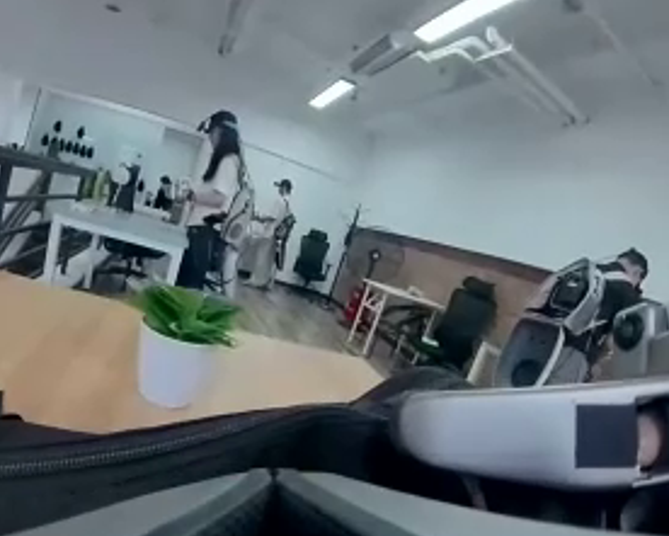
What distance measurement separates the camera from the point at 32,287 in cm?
56.2

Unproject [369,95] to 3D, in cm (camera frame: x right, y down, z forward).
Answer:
(53.5, -239.8, 494.7)

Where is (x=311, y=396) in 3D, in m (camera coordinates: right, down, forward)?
(-0.035, 0.218, 0.596)

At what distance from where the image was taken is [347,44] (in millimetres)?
4144

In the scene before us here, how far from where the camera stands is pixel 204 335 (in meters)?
0.399

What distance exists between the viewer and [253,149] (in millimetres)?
5345

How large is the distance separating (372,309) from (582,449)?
418.4 centimetres

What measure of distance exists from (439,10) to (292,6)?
6.403 ft

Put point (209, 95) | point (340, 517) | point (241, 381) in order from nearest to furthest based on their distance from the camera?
1. point (340, 517)
2. point (241, 381)
3. point (209, 95)

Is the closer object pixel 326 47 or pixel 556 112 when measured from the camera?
pixel 556 112

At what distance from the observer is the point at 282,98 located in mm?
5376

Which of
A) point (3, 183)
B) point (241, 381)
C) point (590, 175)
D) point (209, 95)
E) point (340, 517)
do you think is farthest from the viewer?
point (209, 95)

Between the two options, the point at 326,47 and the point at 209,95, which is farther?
the point at 209,95

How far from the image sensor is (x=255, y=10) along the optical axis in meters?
3.787

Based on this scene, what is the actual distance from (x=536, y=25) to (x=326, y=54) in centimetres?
276.2

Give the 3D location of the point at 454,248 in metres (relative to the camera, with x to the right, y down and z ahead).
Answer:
(1.312, -0.217, 4.004)

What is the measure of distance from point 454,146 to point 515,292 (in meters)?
1.994

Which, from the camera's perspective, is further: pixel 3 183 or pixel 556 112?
pixel 556 112

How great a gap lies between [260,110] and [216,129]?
3579mm

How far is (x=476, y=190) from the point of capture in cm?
392.0

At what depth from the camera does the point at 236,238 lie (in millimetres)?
2353

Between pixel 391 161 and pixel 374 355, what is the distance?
295.1 centimetres

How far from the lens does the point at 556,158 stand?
10.440 ft
